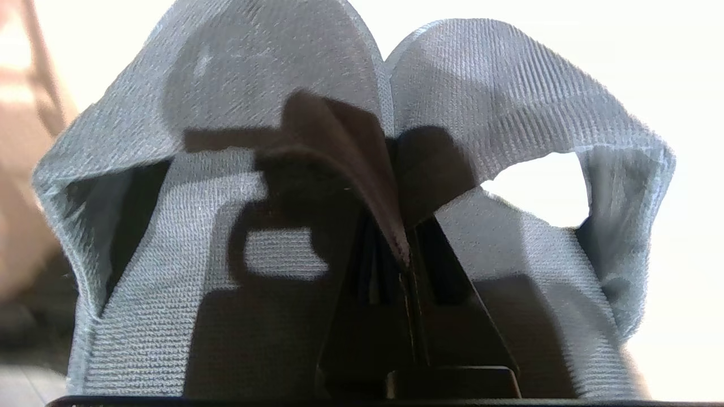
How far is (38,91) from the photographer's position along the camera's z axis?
0.425m

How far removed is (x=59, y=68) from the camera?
1.369ft

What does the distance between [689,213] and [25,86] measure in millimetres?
808

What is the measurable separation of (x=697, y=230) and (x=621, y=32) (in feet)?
0.863

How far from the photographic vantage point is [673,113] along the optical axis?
1.323 feet

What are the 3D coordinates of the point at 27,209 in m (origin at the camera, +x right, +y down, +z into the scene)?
(-0.439, 0.007, 0.471)

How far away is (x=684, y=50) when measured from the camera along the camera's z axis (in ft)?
1.258

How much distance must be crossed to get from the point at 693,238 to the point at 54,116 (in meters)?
0.795

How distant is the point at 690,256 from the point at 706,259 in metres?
0.019

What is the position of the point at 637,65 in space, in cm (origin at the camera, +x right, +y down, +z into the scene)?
(29.7, -15.0, 39.1)

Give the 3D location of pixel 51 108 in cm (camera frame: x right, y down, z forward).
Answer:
(-37.3, -11.5, 43.0)

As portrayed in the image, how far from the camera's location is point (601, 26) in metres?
0.381

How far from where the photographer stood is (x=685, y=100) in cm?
39.9

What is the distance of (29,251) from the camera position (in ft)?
1.605

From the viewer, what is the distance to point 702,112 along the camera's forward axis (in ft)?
1.318

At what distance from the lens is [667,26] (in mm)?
378

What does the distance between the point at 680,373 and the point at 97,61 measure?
2.861ft
